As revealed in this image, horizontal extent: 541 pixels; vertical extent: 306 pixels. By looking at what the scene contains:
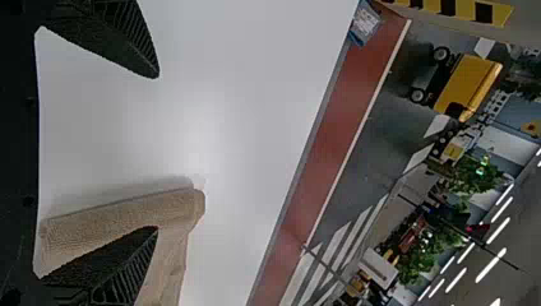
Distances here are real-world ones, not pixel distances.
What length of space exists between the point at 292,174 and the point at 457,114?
348.7 cm

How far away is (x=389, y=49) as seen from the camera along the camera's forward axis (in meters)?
2.54

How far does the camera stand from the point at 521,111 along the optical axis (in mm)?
9439

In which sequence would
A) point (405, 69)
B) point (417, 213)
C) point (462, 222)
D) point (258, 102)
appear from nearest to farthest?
1. point (258, 102)
2. point (405, 69)
3. point (462, 222)
4. point (417, 213)

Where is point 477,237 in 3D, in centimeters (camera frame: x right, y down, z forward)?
(535.2, 222.2, 706.3)

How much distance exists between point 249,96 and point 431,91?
12.664 ft

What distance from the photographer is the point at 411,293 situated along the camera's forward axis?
817.6cm

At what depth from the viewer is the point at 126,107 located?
0.25 meters

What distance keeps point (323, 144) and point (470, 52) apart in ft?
12.03

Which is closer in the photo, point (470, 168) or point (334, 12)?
point (334, 12)

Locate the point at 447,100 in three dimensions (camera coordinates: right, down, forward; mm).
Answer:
(2119, -623, 3290)

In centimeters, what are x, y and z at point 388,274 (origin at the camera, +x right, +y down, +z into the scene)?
(285.3, 297.8, 664.1)

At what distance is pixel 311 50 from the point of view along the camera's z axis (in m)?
0.40

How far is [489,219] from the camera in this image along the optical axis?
738.1 centimetres

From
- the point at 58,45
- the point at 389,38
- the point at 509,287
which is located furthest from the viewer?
the point at 509,287

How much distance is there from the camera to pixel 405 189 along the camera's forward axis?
6748 millimetres

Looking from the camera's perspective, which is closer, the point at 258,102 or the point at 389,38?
the point at 258,102

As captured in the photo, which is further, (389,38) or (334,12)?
(389,38)

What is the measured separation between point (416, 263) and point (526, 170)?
401.8cm

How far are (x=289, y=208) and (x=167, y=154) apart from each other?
8.168 feet

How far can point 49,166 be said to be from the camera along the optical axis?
9.01 inches

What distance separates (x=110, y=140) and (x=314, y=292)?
5.58 meters

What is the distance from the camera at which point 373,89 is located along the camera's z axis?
271.2 centimetres
